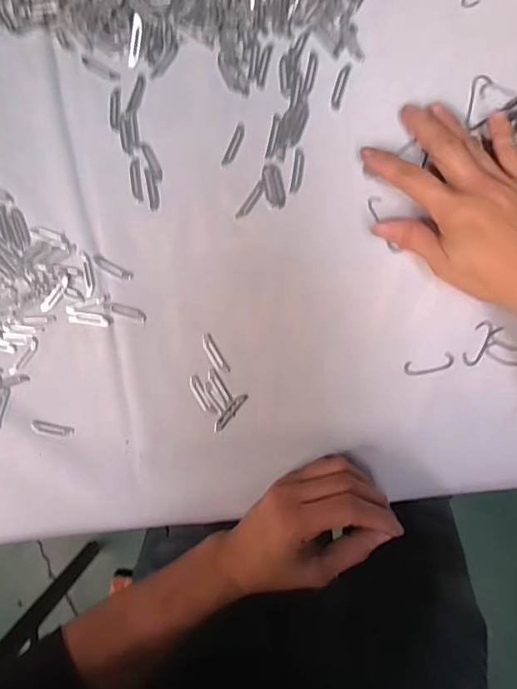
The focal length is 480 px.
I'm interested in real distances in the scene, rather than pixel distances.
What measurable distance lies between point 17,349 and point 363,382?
0.283 meters

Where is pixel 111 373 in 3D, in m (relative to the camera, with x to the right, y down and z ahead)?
(-0.121, 0.024, 0.383)

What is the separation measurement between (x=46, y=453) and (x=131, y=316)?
138 millimetres

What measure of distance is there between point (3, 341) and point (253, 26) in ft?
1.038

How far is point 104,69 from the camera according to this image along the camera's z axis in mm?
363

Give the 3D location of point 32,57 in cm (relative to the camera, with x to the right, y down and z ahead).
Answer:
(-18.0, -22.9, 36.5)

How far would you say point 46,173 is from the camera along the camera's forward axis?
0.378m

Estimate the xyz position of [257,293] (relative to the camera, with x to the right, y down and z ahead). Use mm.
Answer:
(-2, -40, 371)

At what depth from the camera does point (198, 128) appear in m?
0.363

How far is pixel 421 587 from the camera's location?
1.677ft

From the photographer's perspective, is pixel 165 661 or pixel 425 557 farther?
pixel 425 557

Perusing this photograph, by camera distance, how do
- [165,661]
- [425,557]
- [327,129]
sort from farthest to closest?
[425,557], [165,661], [327,129]

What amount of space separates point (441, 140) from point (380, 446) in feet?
0.720

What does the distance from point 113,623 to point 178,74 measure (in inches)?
16.36

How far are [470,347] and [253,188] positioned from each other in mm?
201

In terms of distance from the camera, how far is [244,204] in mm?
365

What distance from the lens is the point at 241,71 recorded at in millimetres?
358

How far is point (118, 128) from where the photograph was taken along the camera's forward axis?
367 millimetres

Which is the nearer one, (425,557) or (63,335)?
(63,335)

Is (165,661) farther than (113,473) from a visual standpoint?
Yes

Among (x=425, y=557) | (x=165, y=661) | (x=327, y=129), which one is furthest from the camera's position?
(x=425, y=557)

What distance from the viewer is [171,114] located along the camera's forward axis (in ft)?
1.199

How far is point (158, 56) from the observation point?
0.359 metres
